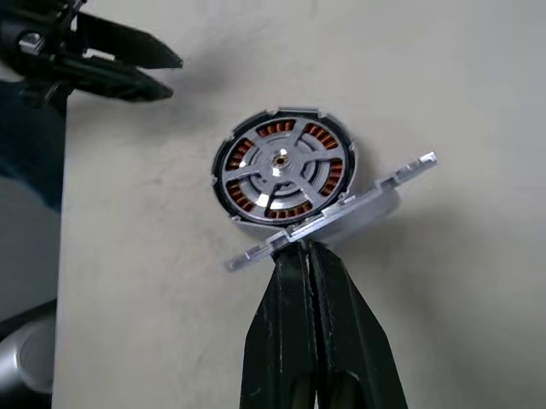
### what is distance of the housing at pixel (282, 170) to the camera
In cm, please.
19.2 centimeters.

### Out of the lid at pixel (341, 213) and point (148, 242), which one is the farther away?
Point (148, 242).

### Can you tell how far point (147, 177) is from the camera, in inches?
10.2 inches.

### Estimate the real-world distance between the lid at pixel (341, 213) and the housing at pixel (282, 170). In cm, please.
9.3 centimeters.

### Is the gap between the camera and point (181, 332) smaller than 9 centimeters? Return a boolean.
False

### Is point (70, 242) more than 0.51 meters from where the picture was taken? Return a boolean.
False

